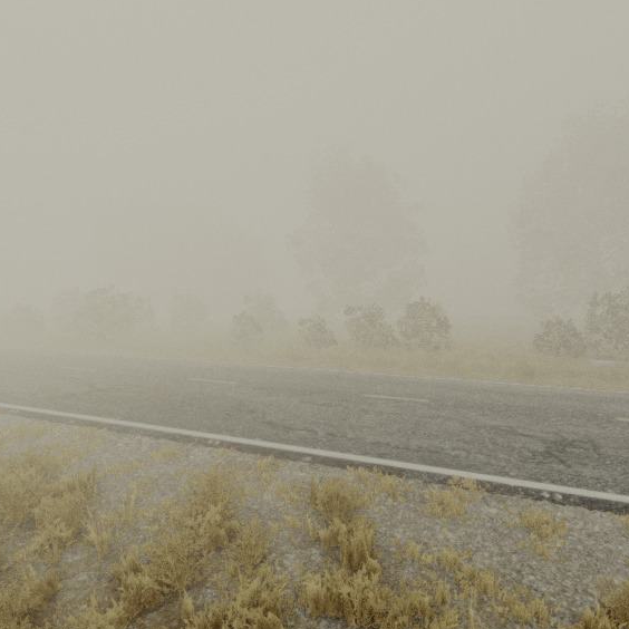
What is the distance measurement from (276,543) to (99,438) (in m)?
5.17

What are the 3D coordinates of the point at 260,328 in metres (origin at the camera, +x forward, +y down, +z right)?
(22.25, 0.93, -3.29)

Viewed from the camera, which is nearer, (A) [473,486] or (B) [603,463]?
(A) [473,486]

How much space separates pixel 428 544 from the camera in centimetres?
404

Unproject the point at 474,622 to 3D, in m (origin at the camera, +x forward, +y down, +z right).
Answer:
(3.02, 2.78, 1.45)

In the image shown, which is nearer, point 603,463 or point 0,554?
point 0,554

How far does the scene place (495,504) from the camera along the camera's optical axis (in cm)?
487

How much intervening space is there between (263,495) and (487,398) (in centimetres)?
688

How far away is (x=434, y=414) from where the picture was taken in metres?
8.11

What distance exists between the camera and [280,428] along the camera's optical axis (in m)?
7.46

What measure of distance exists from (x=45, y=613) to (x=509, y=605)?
4.45 metres

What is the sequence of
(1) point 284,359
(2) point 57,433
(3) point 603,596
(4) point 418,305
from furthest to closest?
1. (4) point 418,305
2. (1) point 284,359
3. (2) point 57,433
4. (3) point 603,596

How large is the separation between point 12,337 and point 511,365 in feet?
99.2

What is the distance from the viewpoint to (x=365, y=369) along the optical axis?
14906 mm

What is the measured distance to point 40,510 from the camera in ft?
14.8

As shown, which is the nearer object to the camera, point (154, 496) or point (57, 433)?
point (154, 496)

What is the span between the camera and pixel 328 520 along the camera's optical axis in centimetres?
440

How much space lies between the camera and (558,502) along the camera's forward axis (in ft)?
15.8

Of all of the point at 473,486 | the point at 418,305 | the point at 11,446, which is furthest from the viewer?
the point at 418,305

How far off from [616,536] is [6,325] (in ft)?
110
